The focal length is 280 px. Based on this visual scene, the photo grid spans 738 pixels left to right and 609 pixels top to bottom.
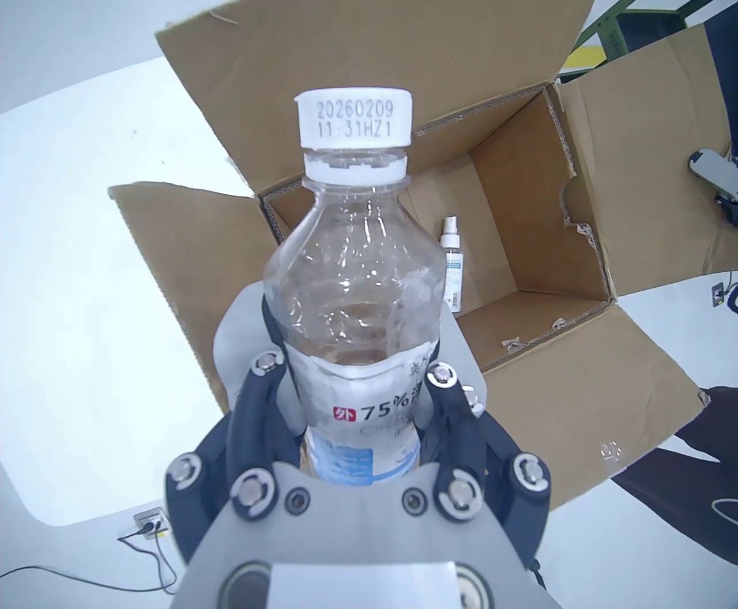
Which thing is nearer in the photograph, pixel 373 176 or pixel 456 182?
pixel 373 176

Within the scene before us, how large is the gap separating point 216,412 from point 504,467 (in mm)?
426

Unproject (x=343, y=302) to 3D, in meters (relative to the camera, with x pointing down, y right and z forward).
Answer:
(-0.002, -0.004, 0.079)

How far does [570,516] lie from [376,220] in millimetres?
927

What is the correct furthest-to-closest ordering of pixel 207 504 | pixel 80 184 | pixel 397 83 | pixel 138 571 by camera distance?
pixel 138 571
pixel 80 184
pixel 397 83
pixel 207 504

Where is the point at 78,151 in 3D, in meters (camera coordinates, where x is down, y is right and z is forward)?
(-0.210, -0.378, 0.338)

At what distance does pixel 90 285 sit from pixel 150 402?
0.181 meters

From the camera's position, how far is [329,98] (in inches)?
2.65

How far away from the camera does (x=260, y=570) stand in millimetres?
48

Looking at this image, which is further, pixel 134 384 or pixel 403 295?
pixel 134 384

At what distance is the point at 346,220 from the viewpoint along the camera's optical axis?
3.18 inches

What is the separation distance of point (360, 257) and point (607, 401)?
11.63 inches

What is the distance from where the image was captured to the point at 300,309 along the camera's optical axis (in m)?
0.082

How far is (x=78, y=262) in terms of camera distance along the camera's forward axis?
1.147 feet

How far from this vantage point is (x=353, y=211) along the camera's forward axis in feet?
0.263

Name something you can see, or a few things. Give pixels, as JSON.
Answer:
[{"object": "box", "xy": [519, 190]}, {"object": "spray bottle", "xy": [452, 263]}, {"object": "water bottle", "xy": [358, 278]}]

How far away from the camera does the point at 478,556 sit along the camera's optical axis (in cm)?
4.8

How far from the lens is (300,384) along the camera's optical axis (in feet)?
0.313
